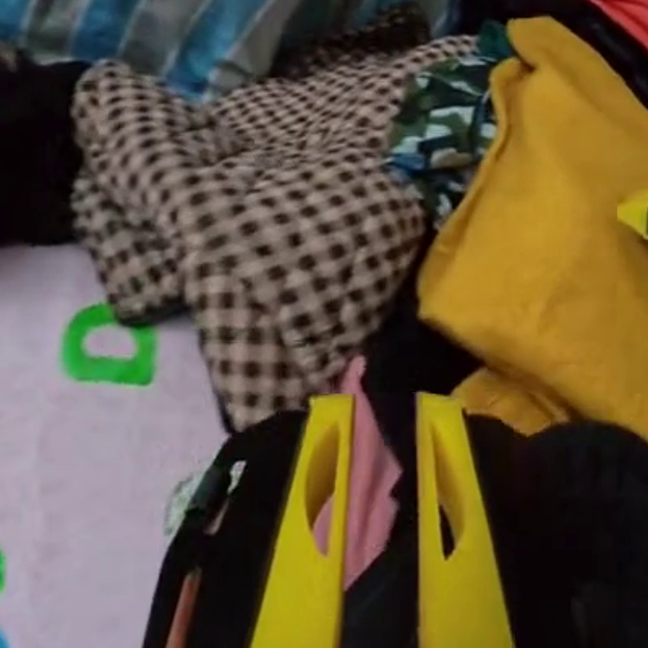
- distance camera the surface at (315,206)
Answer in inches. Return JSON.
- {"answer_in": 13.8}
- Which is the closer of the two, the surface at (81,39) or the surface at (36,541)? Return JSON.
- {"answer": "surface at (36,541)"}
- The surface at (540,94) is how far from the surface at (81,39) in inches? Return JSON.
- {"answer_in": 21.0}
- Depth reading at the surface at (321,12) in inches? Return JSON.
- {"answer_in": 21.6}
- How far into the scene is the surface at (123,294), counting from the camera in inches? Return JSON.
- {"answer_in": 15.0}
- Has the surface at (540,94) got more than 8 in of space between it and the camera? Return JSON.
- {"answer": true}
